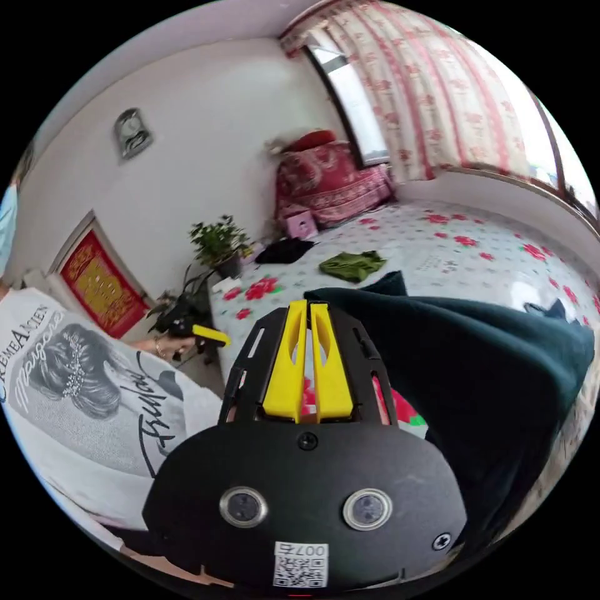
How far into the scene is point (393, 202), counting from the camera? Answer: 142.1 cm
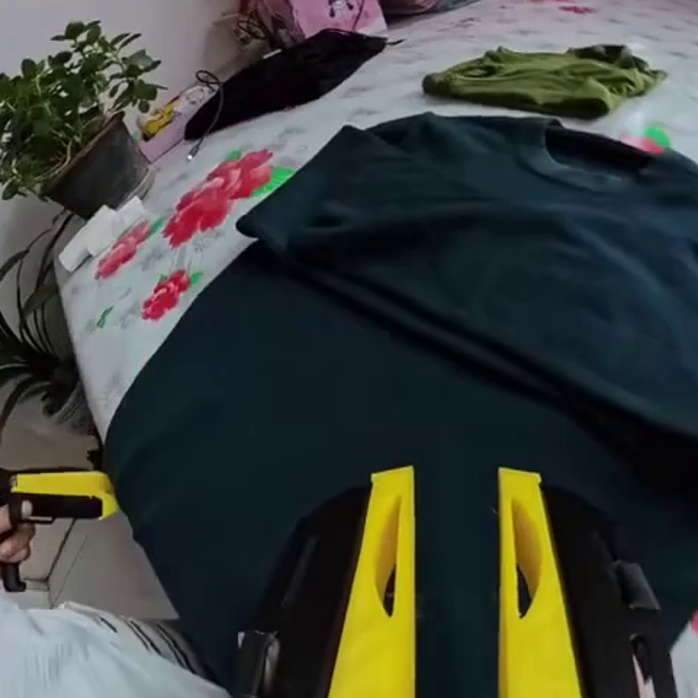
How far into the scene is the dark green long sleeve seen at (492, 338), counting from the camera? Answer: 27.1 cm
